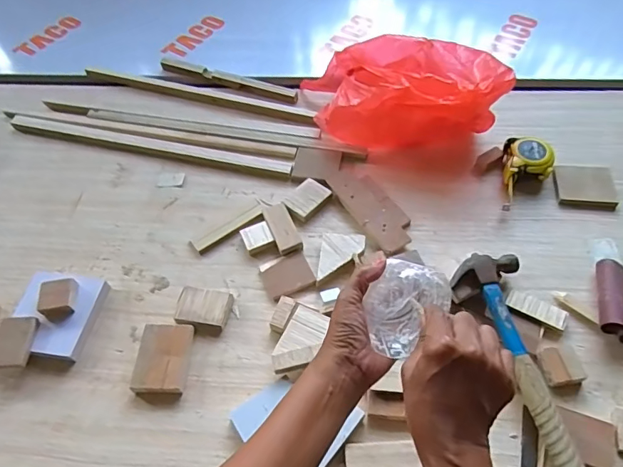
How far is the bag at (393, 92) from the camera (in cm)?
74.8
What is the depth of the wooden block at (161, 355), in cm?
57.1
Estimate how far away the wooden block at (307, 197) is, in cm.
70.9
